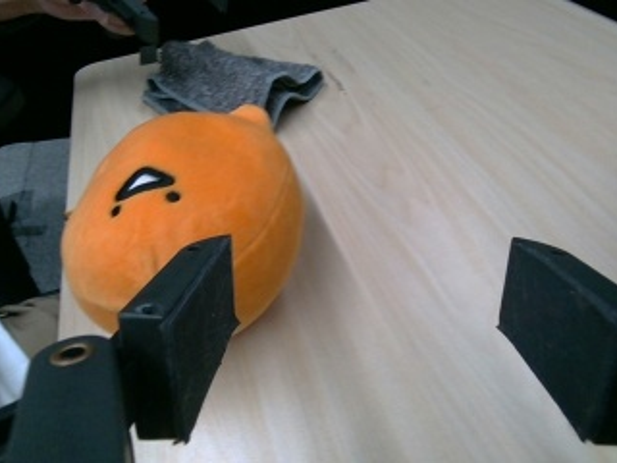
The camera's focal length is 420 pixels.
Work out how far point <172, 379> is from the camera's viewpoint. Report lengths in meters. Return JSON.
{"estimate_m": 0.069}
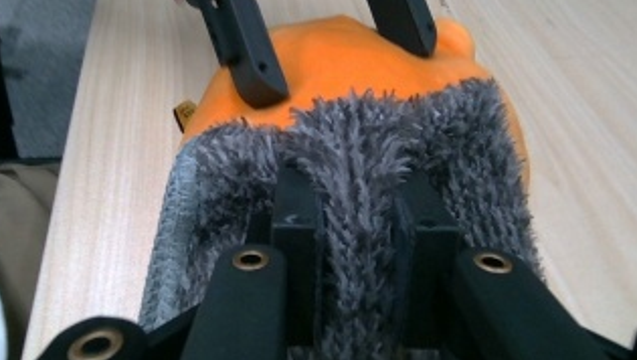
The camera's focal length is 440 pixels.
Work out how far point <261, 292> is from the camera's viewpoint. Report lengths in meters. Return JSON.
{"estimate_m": 0.061}
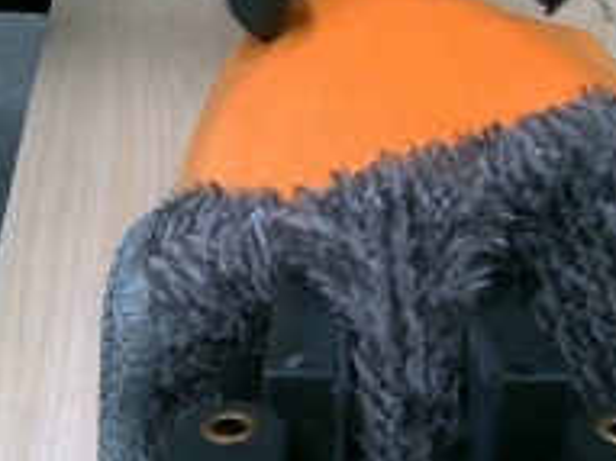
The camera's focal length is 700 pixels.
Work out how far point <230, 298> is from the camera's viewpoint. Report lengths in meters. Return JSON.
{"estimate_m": 0.082}
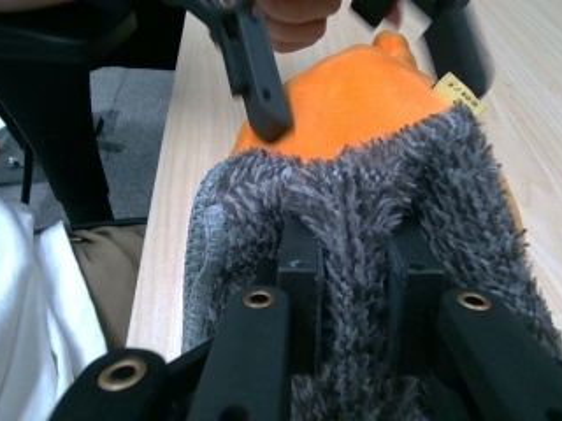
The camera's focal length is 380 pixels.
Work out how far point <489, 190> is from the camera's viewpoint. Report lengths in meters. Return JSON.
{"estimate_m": 0.080}
